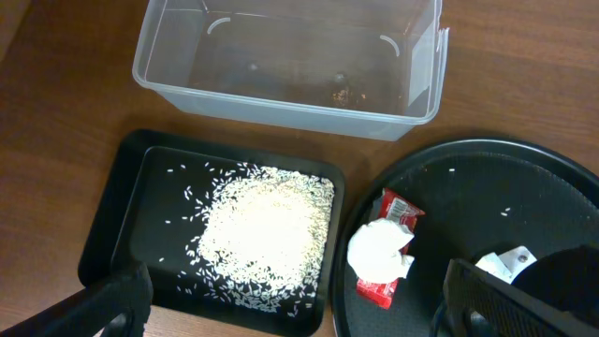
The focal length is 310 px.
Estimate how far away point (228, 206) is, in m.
0.376
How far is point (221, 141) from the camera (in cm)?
39.9
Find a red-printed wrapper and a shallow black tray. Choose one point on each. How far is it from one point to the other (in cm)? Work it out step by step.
Red-printed wrapper: pixel (391, 207), depth ~ 35.0 cm
Shallow black tray: pixel (132, 235), depth ~ 37.3 cm
Gap in the image plane ~ 31.5 cm
Depth gap = 37.3 - 35.0 = 2.3 cm
Distance = sqrt(gap in the image plane**2 + depth gap**2) = sqrt(31.5**2 + 2.3**2) = 31.6 cm
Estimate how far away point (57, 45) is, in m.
0.442
